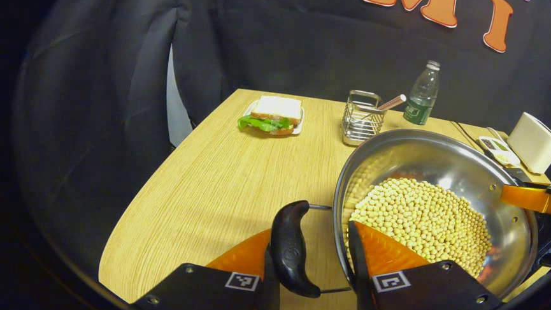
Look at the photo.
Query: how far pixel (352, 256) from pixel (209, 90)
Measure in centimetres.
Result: It comes to 81.2 centimetres.
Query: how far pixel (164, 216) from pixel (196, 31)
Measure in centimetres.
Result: It comes to 68.6 centimetres.
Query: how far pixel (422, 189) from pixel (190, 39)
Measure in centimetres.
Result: It comes to 81.3 centimetres.
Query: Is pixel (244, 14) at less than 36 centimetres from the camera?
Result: No
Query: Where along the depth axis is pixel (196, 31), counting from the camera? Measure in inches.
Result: About 22.6 inches from the camera.
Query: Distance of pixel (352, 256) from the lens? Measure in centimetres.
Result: Depth: 9.5 centimetres.
